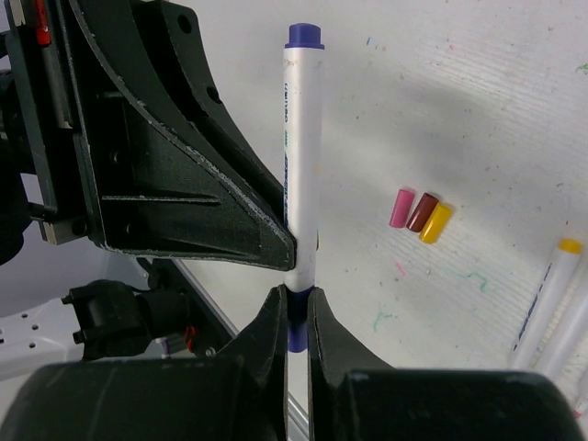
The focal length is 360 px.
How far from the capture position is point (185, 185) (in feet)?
0.459

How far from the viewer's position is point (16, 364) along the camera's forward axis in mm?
341

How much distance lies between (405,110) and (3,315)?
0.783m

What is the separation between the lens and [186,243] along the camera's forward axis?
0.481 feet

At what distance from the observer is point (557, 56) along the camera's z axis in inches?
8.76

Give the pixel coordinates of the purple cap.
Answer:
[294, 335]

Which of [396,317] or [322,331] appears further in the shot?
[396,317]

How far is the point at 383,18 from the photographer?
0.977ft

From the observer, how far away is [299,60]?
10.9cm

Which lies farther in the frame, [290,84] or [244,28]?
[244,28]

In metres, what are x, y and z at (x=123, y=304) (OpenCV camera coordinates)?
(-0.206, 0.090, 0.416)

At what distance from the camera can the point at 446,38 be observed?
0.266m

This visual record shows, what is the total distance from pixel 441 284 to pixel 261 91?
0.274m

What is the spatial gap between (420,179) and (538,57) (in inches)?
4.25

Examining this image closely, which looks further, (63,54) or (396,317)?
(396,317)

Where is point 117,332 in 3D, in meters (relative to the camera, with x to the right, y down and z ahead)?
(-0.202, 0.116, 0.393)

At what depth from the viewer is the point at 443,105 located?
0.885 feet

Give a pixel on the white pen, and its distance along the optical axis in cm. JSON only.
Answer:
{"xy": [301, 138], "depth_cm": 11.7}

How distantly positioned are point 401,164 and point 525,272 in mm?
119
